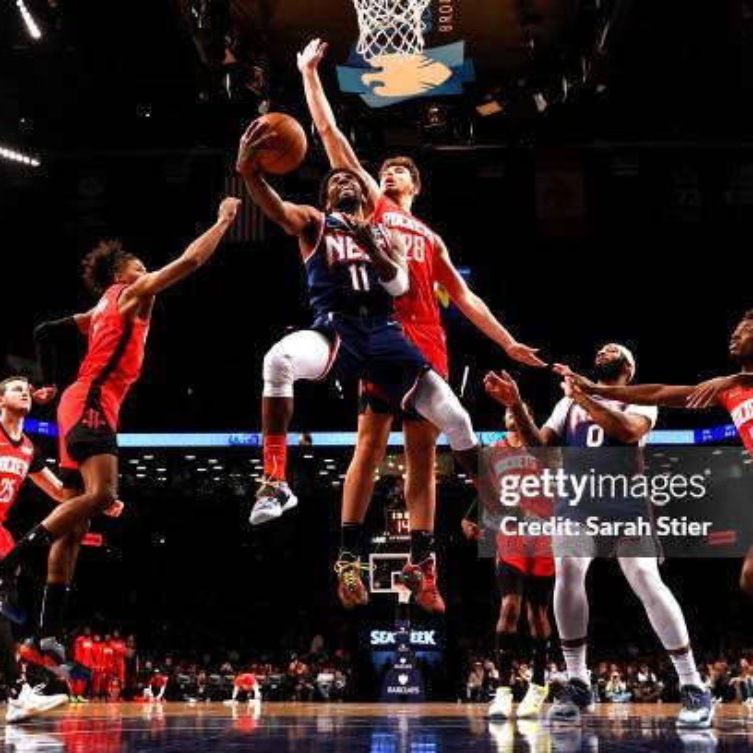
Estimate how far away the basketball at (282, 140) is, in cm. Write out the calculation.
Endpoints: (281, 112), (281, 175)
True size ≈ 32.8 cm
Apparent size = 175 − 112 = 63 px
Focal length ≈ 1000 px
Distance = focal length × true size / apparent size = 1000 × 32.8 / 63 = 520.6 cm
